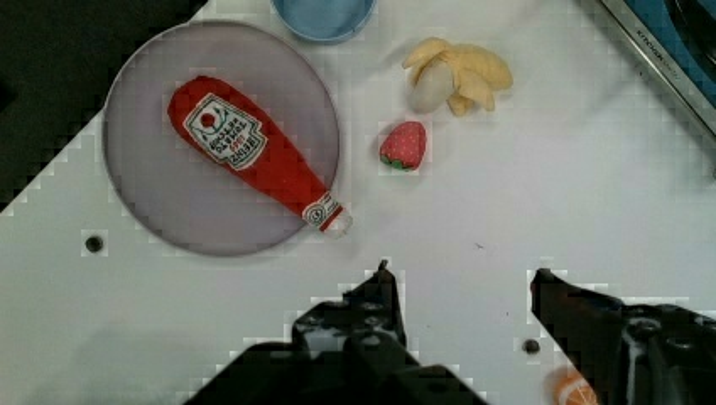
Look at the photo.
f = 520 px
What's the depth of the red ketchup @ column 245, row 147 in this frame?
About 0.521 m
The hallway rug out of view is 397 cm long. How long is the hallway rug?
397 cm
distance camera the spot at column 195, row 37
About 0.538 m
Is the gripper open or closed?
Open
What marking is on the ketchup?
It has a pale label with dark lettering and a small red tomato shape.
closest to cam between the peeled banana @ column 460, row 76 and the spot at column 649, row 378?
The spot at column 649, row 378
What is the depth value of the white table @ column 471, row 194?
About 0.571 m
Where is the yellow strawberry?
The strawberry is red, and it's right of the plate.
